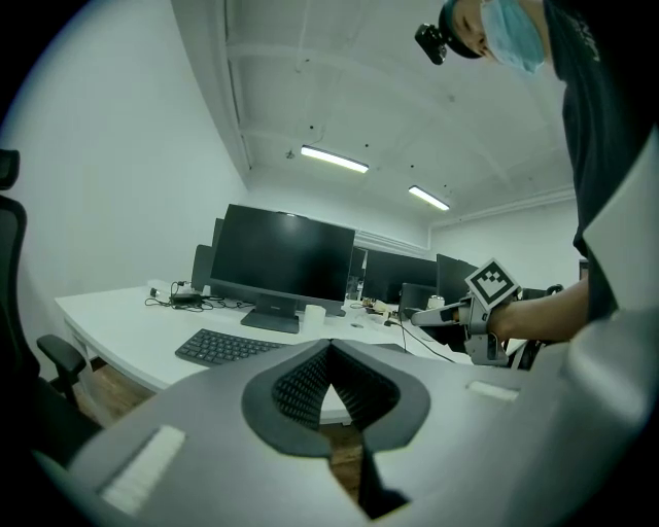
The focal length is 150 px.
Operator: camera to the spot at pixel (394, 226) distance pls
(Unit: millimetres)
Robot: 4098
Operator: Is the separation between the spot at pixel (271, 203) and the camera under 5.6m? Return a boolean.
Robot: True
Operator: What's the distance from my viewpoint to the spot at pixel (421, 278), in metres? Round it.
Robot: 1.13
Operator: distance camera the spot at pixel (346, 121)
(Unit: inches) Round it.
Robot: 85
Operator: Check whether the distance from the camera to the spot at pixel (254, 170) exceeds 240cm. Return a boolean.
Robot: True
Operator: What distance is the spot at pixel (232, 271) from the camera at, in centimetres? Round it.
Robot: 53
